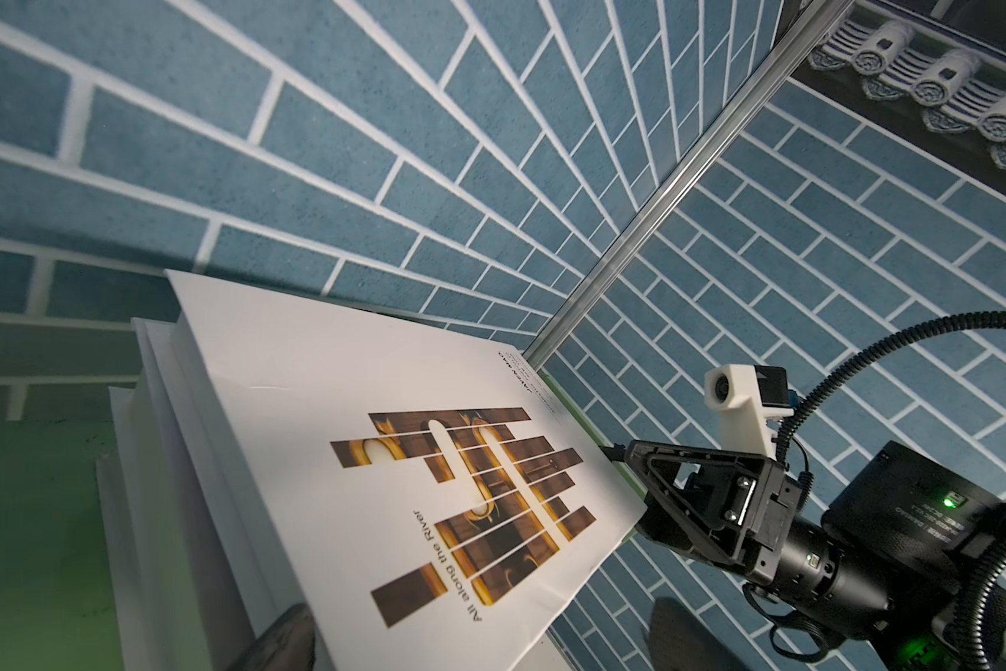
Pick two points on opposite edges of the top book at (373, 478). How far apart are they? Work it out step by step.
Physical span ≈ 18.8 cm
Opposite edges: (175, 291), (540, 635)
Span in the image = √((540 - 175)² + (635 - 291)²) = 502 px
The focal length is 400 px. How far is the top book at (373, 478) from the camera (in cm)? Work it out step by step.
Depth = focal length · physical span / span in the image = 400 · 18.8 / 502 = 15.0 cm
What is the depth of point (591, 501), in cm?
25.1
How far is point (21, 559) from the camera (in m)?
0.158
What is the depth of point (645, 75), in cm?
40.0
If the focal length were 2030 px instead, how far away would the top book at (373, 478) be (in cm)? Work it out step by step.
Depth = focal length · physical span / span in the image = 2030 · 18.8 / 502 = 76.0 cm
